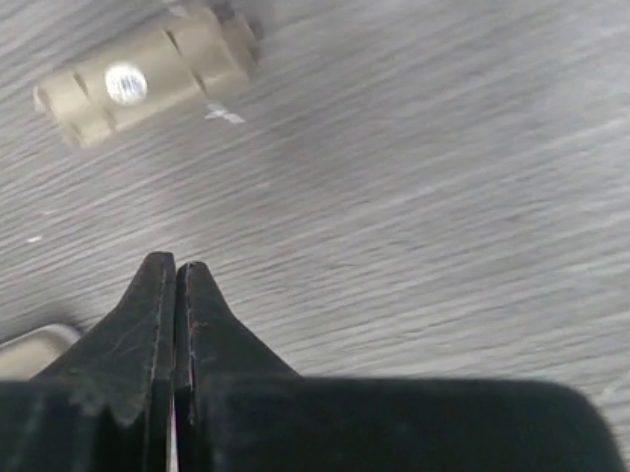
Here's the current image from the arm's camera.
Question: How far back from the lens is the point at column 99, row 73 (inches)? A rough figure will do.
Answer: 7 inches

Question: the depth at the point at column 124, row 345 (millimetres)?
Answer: 90 millimetres

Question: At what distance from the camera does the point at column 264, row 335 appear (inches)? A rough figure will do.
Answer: 8 inches

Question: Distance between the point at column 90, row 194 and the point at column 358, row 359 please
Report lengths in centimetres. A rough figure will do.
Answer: 9 centimetres

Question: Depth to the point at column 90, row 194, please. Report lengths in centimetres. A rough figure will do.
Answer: 19 centimetres

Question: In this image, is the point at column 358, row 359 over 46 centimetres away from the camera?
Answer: Nope

